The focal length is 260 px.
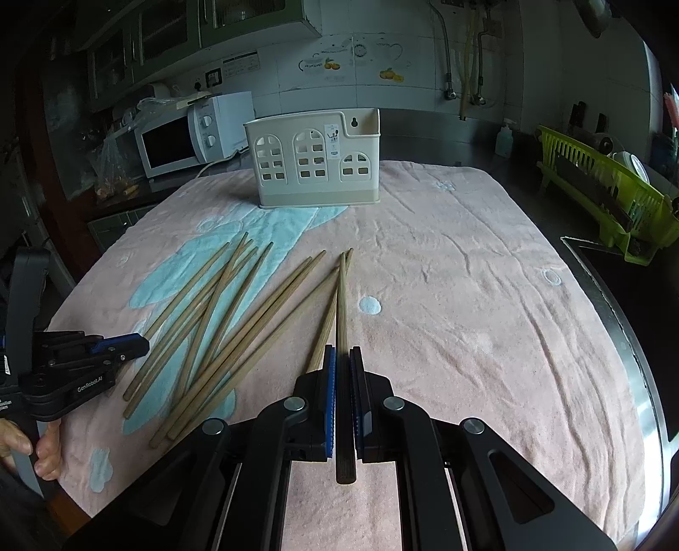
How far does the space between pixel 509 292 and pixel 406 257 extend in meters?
0.120

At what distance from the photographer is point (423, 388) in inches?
6.65

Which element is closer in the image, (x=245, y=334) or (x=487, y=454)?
(x=487, y=454)

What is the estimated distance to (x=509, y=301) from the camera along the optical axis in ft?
0.721

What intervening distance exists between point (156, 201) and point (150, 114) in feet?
1.290

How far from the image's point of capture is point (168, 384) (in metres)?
0.178

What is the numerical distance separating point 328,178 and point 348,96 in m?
0.830

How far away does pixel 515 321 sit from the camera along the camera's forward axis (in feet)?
0.658

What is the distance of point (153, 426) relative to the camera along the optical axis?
0.148 metres

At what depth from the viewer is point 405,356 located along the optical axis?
19.0 cm

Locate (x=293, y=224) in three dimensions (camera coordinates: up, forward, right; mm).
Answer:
(88, 347, -61)

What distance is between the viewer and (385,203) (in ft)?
1.252

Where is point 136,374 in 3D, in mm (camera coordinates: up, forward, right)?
(-80, 182, -189)

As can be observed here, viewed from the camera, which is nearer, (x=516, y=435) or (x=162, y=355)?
(x=516, y=435)

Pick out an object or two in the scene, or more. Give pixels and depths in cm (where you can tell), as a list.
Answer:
- lime green dish rack [603, 191]
- white microwave oven [178, 144]: 72.9 cm

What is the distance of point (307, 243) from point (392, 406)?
0.256 meters

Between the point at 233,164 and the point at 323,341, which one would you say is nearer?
the point at 323,341

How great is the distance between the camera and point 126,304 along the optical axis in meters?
0.251
